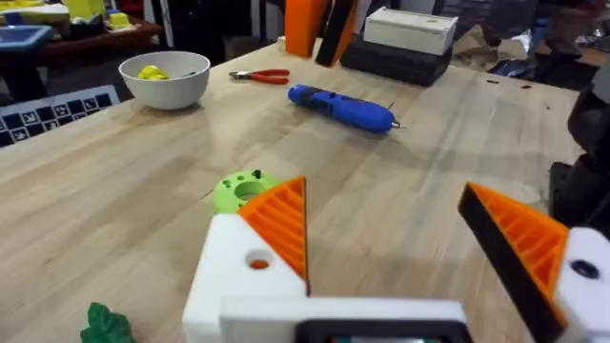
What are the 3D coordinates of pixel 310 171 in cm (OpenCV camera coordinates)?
(1.1, -0.6, 49.3)

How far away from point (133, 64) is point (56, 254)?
38.8 cm

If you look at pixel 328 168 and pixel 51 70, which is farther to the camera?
pixel 51 70

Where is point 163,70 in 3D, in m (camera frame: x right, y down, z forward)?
(-0.265, -0.200, 0.662)

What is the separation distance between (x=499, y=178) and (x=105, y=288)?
1.668 feet

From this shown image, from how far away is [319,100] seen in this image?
61.6 centimetres

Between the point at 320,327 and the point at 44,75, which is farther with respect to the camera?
the point at 44,75

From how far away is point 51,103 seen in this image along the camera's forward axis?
133.2 cm

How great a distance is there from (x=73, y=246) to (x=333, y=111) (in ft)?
1.382

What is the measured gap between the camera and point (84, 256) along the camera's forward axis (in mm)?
356

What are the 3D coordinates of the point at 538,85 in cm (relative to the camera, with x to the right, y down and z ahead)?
(54.9, -20.9, 80.8)

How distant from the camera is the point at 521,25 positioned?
122.1 cm

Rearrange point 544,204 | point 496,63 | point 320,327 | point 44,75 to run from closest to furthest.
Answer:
point 320,327, point 544,204, point 496,63, point 44,75

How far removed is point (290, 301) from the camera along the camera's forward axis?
4.11 inches

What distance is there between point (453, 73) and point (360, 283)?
69.6cm

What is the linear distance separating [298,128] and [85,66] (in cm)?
357.4

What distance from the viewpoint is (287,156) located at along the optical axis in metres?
0.520

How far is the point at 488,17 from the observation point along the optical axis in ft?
4.279

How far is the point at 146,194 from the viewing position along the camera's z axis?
1.434ft

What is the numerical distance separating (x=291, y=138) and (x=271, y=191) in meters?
0.397

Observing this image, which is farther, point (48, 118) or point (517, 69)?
point (48, 118)

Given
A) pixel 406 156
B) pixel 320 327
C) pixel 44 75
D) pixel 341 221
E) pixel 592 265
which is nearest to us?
pixel 320 327

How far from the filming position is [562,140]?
0.596 meters
